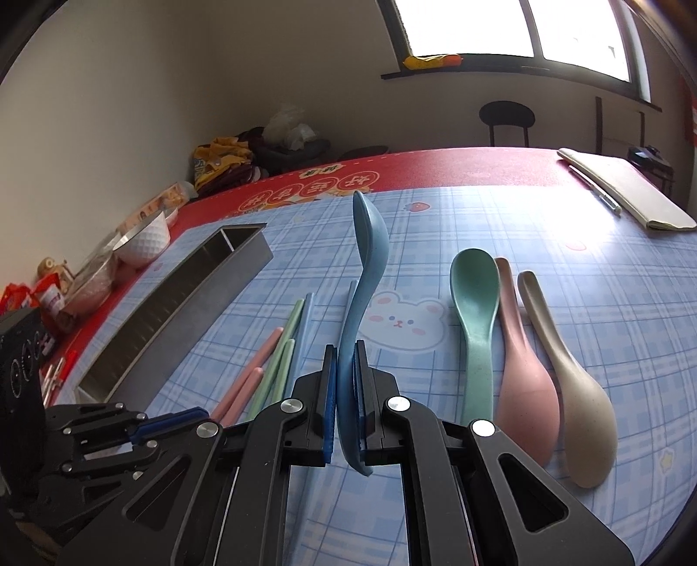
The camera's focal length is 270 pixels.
Prompt: What distance separates point (260, 164) from the camera (millimeters)? Reply in plain English.
Response: 963 millimetres, roughly.

Prompt: From the camera's point of view, is point (165, 148) more than 2000 millimetres away? Answer yes or no.
Response: no

Prompt: Tell me which of point (549, 158) and point (204, 379) is more distant from the lens. Reply in plain English.
Response: Point (549, 158) sits farther back.

Prompt: How much greater is the camera distance to point (462, 344) than to point (466, 407) (millimeters)? Reply in plain English.
Response: 46 millimetres more distance.

Prompt: Determine whether point (132, 206) is positioned at a distance of less than 400 millimetres from the camera. Answer yes or no.
Response: no

Prompt: How far apart are point (466, 407) and point (204, 379) in real space, point to point (millimeters)? Reply in plain English.
Response: ~190 millimetres

Prompt: Give an estimate of the distance between point (549, 158) and point (165, 148). Measure in millimeters. Reply in plain English.
Response: Around 1214 millimetres.

